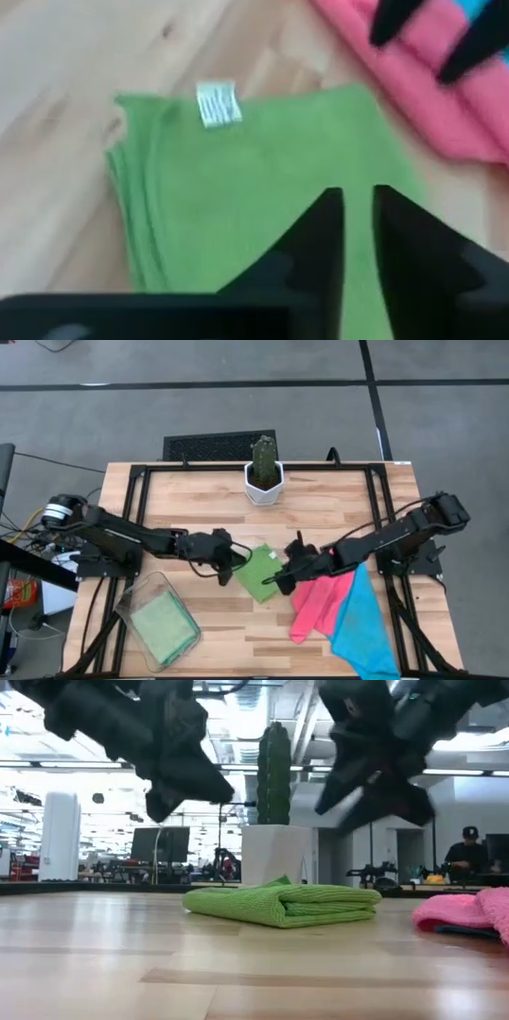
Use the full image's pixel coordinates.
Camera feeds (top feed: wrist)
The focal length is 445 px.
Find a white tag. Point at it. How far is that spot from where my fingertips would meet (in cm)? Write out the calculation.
Where the fingertips would meet: at (356, 206), depth ~ 11.0 cm
White tag: at (217, 104), depth ~ 24.5 cm
Ahead = object depth - fingertip depth = 24.5 - 11.0 = 13.5 cm
Right of the fingertips ~ -6.3 cm
Down from the fingertips ~ -3.2 cm
Straight-line distance = sqrt(ahead**2 + right**2 + down**2) = sqrt(13.5**2 + (-6.3)**2 + (-3.2)**2) = 15.2 cm
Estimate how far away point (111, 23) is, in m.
0.259
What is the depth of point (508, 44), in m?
0.179
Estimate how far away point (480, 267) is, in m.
0.065
